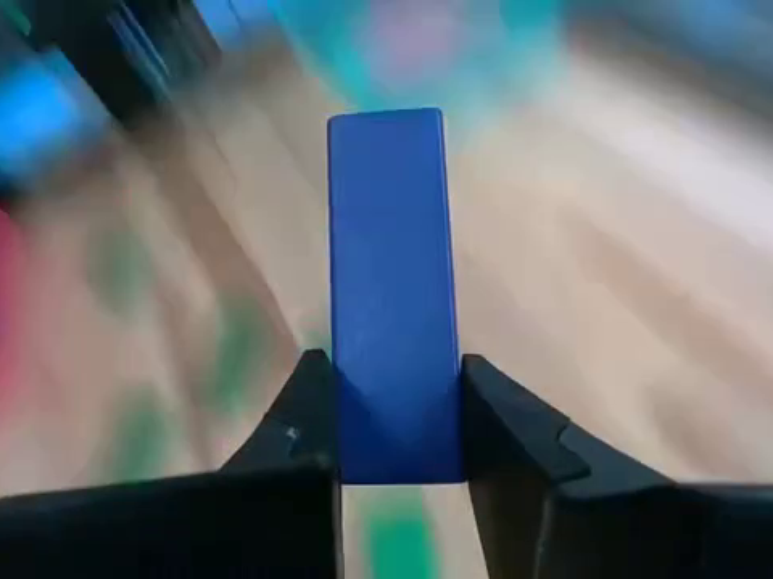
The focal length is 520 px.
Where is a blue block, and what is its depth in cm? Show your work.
Location: (393, 306)
Edges: (383, 113), (402, 484)
Size in the image = √((402 − 383)² + (484 − 113)²) = 371 px
Actual size ≈ 7.2 cm
Distance from the camera = focal length × actual size ÷ size in the image = 520 × 7.2 ÷ 371 = 10.1 cm
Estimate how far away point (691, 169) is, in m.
0.32
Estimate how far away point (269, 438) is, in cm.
6.9
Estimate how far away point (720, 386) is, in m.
0.25
